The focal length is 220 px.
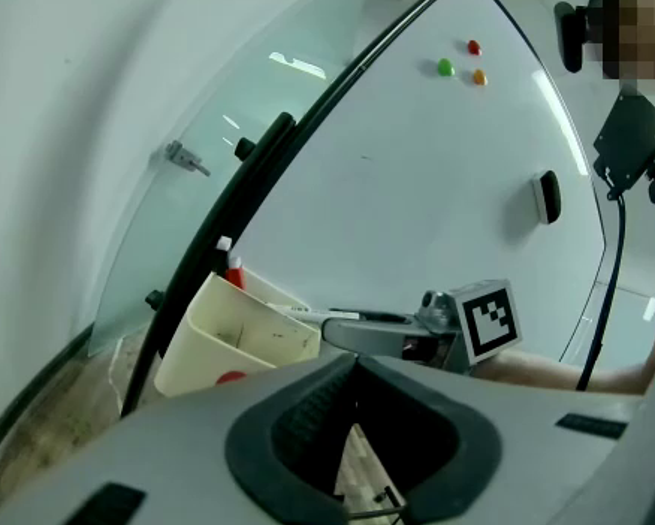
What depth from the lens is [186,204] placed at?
90.3cm

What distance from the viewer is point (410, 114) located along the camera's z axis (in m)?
0.25

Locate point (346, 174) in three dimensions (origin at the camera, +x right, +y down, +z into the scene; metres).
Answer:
(0.021, -0.104, 0.251)

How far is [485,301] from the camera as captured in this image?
0.567 ft

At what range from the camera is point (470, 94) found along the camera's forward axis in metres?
0.26

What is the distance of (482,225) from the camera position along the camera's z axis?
1.033 ft

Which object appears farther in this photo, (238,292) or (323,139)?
(323,139)

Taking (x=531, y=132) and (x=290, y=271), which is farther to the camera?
(x=531, y=132)

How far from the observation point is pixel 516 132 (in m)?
0.29

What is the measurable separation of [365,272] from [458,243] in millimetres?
159

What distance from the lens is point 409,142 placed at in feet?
0.84

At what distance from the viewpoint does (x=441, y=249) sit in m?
0.31

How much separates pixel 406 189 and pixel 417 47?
21.8 centimetres

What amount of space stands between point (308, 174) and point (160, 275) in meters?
1.14

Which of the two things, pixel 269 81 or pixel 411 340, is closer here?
pixel 411 340

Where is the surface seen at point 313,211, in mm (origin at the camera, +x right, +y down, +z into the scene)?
(-17, -58, 254)

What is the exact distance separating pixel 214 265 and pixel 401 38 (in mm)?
371

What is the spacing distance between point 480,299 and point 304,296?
19.3cm

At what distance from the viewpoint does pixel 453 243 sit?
0.31 metres

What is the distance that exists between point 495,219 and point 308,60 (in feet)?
4.14

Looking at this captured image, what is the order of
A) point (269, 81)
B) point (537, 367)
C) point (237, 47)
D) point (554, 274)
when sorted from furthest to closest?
1. point (269, 81)
2. point (237, 47)
3. point (554, 274)
4. point (537, 367)

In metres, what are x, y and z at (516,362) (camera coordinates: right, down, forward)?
(0.179, 0.103, 0.167)

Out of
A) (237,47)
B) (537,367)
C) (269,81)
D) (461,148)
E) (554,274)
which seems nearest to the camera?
(537,367)
